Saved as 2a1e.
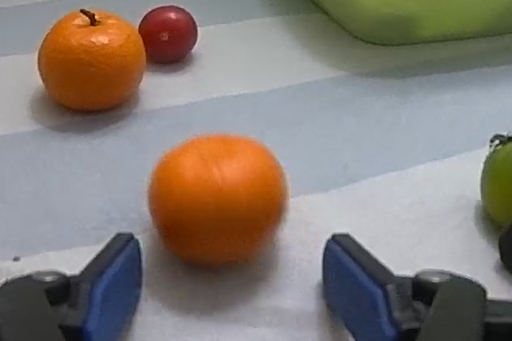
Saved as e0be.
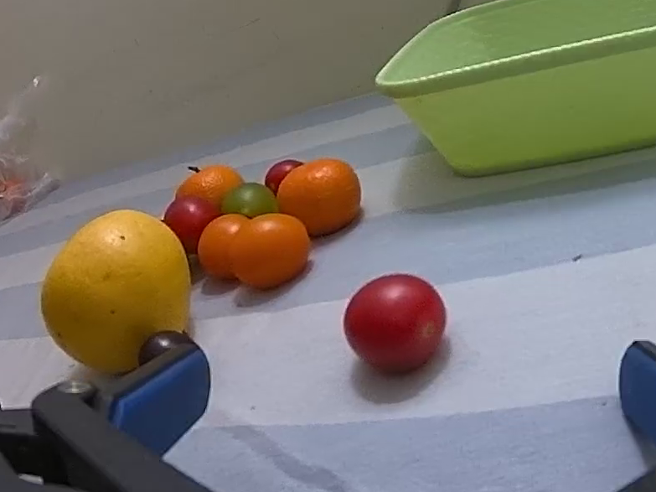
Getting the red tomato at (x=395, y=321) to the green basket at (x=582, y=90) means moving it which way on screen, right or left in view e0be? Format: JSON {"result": "right"}
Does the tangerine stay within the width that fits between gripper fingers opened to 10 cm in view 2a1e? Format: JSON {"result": true}
